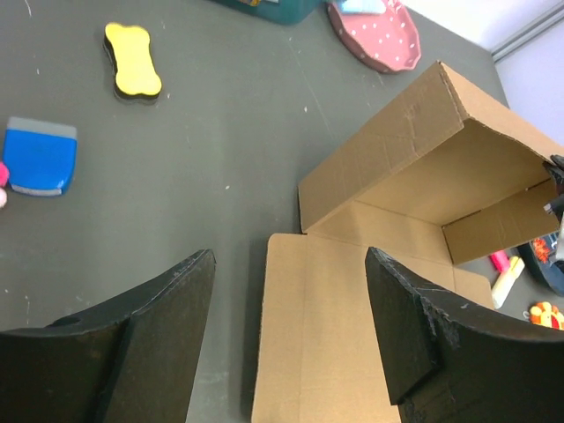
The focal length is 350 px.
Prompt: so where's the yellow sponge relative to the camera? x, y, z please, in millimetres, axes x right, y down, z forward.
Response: (-145, -153, 309)

